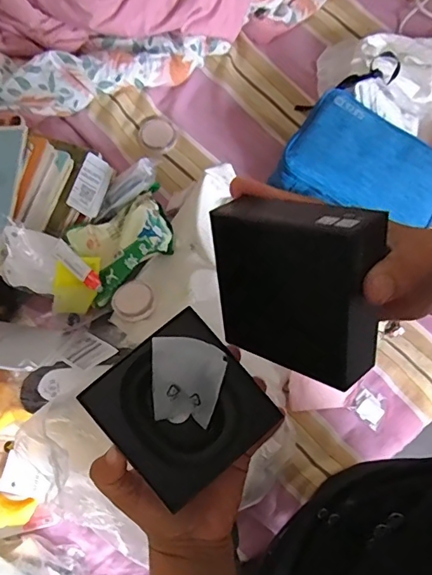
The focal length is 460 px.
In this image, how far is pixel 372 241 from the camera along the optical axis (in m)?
0.252

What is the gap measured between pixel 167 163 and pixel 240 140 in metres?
0.146

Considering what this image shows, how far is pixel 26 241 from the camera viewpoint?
2.242 ft

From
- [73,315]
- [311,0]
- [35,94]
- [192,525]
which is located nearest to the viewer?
[192,525]

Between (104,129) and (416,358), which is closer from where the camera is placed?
(416,358)

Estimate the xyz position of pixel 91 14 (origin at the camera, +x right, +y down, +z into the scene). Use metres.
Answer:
(-0.238, -0.494, 0.924)

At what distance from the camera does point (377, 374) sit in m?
0.796

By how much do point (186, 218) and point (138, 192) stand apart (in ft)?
0.305

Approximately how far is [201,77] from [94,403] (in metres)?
0.861

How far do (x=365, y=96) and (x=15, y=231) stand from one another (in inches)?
25.09

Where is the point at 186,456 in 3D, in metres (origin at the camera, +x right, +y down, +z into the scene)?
(-0.019, 0.110, 0.280)

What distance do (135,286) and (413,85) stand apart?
636mm

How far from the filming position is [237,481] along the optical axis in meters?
0.328

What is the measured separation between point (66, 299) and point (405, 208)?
1.879 feet

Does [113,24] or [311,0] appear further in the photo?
[311,0]

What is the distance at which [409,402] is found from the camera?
2.601 feet

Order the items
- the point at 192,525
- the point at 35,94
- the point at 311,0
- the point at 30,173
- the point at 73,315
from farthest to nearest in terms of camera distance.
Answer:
the point at 311,0, the point at 35,94, the point at 73,315, the point at 30,173, the point at 192,525

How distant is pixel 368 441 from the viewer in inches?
29.50

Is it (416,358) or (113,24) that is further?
(113,24)

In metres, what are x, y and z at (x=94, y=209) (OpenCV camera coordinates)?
(-0.208, -0.125, 0.785)

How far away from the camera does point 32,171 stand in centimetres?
71.6

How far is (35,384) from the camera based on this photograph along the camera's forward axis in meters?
0.685

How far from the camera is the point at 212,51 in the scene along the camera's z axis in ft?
3.414
